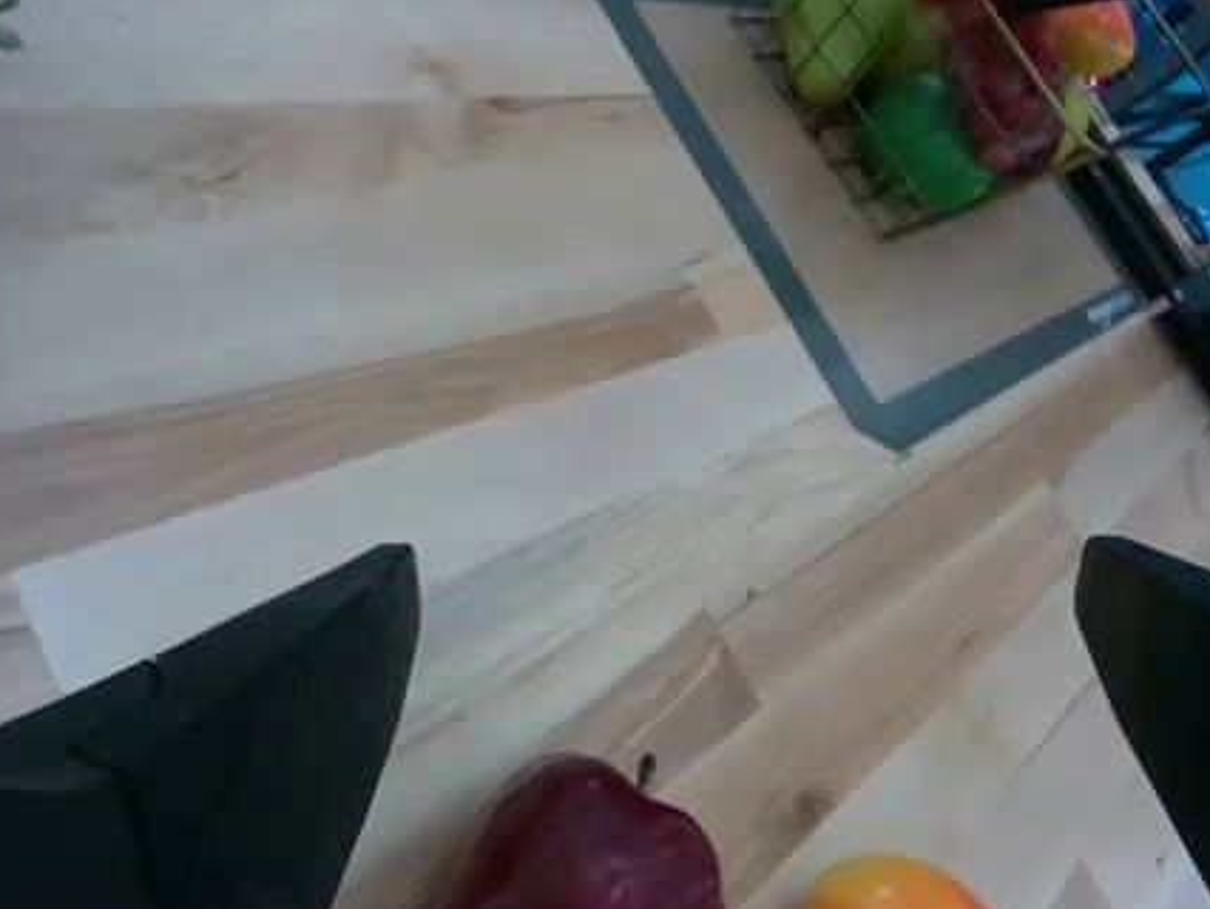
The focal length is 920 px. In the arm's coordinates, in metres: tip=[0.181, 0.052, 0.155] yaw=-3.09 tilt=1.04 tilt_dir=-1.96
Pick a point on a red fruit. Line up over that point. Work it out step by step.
Red fruit: pixel (589, 856)
Where the gripper would land: (298, 796)
Offset right in the picture ≈ 0.049 m
Offset up in the picture ≈ -0.017 m
Picture right, in the arm's axes = (cos(yaw), sin(yaw)) = (cos(-3.09), sin(-3.09)) = (-0.999, -0.052)
Picture up, in the arm's axes = (-sin(yaw), cos(yaw)) = (0.052, -0.999)
Move = offset right · picture right + offset up · picture up = 0.049 · (-0.999, -0.052) + (-0.017) · (0.052, -0.999) = (-0.050, 0.014) m
Goal = tip + move = (0.181, 0.052) + (-0.050, 0.014) = (0.131, 0.066) m
Length of the move = √((-0.050)² + 0.014²) = 0.052 m
Lined up before the move (within 0.02 m)? 0.052 ≥ 0.02, so no
